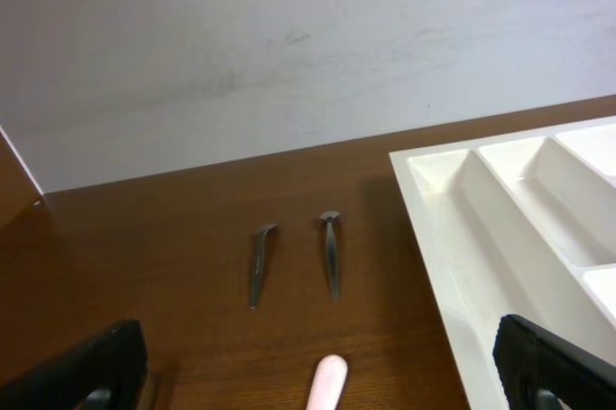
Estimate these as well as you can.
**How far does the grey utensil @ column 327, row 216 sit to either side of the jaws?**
right 5 mm

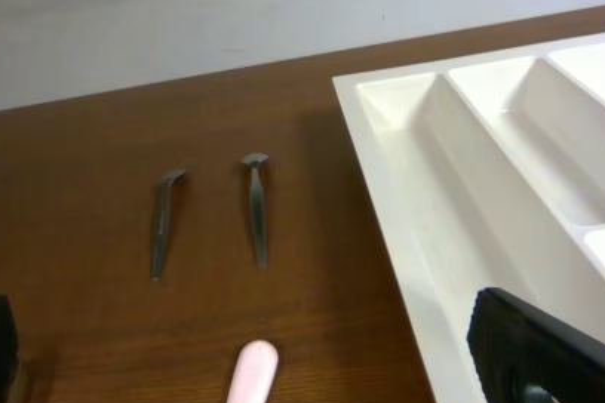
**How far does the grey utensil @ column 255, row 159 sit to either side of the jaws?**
right 8 mm

